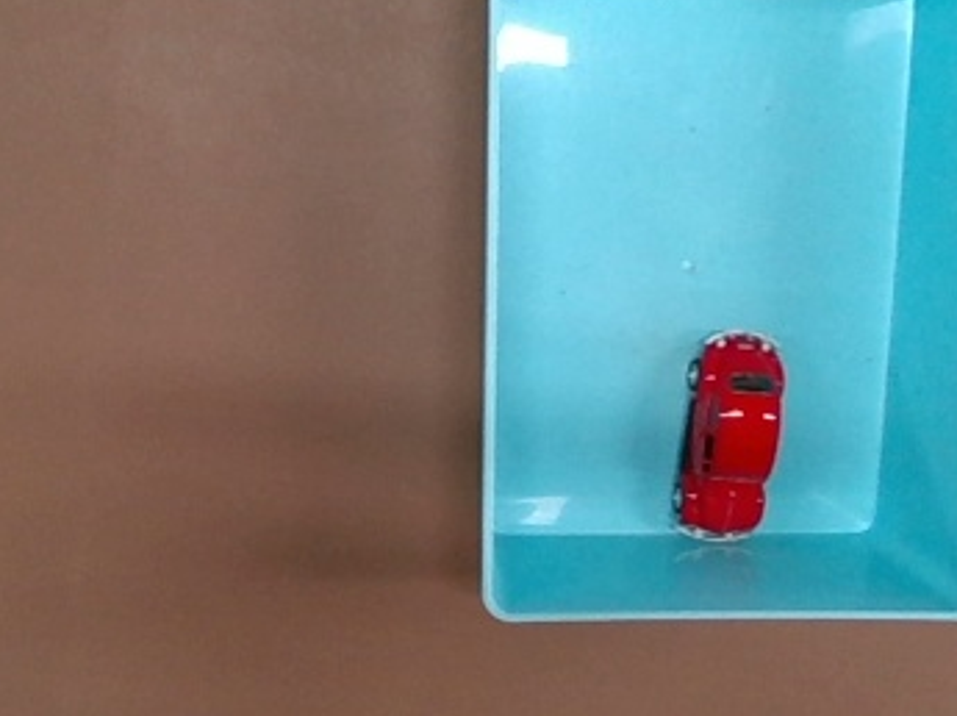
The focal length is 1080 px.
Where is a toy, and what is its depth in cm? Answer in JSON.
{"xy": [736, 376], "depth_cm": 55.8}
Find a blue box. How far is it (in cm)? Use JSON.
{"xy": [766, 120], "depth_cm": 56.3}
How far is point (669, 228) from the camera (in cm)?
57.4
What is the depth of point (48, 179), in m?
0.575
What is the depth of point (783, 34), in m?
0.556
